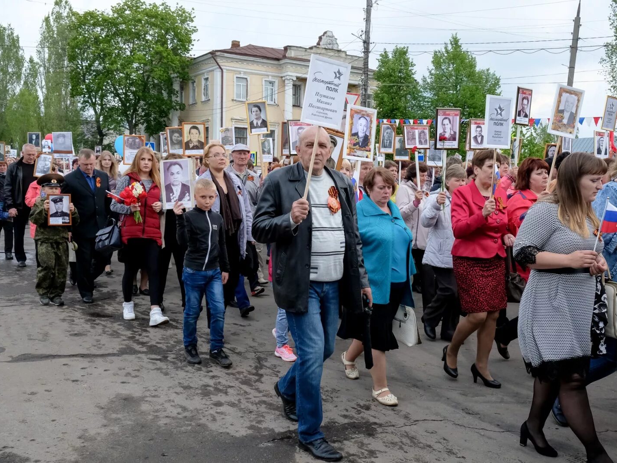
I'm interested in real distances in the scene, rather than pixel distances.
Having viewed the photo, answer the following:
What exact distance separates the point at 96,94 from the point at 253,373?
4954cm

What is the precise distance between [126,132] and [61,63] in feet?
31.6

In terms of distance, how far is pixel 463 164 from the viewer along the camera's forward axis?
941 cm

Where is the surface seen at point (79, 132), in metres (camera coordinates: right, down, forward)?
(-20.66, -8.90, 55.81)

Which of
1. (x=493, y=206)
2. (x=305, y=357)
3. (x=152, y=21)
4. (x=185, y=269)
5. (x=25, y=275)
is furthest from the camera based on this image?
(x=152, y=21)

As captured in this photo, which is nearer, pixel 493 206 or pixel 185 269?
pixel 493 206

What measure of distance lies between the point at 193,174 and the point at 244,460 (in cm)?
368

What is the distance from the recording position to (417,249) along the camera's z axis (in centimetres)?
843

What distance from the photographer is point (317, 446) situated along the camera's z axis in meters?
3.82

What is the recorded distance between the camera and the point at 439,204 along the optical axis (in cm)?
635

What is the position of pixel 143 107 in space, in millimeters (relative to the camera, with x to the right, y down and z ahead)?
(-13871, -10425, 52009)

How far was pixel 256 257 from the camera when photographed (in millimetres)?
7903

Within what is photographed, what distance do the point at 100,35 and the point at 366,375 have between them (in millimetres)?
49551

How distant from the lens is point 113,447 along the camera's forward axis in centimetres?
384

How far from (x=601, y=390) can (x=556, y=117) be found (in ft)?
9.96

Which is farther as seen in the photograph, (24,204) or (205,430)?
(24,204)

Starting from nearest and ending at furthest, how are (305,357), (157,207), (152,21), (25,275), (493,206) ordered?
(305,357)
(493,206)
(157,207)
(25,275)
(152,21)

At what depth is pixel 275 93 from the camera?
52.8 meters

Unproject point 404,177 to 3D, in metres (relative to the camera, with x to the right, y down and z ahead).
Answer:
(1.38, -0.78, 8.83)

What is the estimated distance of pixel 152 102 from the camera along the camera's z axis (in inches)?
2013

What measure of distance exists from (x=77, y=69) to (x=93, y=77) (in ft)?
5.90

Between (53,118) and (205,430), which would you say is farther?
(53,118)

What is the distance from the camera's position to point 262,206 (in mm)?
3965
